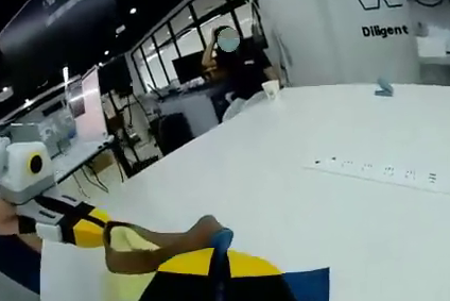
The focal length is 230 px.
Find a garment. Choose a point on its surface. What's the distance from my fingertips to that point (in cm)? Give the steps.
Where the fingertips would meet: pixel (231, 240), depth ≈ 12.8 cm
Garment: pixel (244, 65), depth ≈ 191.8 cm
Forward = object depth - fingertip depth = 191.8 - 12.8 = 179.0 cm
Right of the fingertips ≈ 27.6 cm
Down from the fingertips ≈ -80.8 cm
Distance = √(forward² + right² + down²) = √(179.0² + 27.6² + (-80.8)²) = 198.3 cm
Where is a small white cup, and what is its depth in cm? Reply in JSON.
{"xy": [270, 86], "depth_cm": 87.8}
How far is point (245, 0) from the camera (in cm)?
315.0
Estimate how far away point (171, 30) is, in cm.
475.3
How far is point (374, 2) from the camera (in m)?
1.49
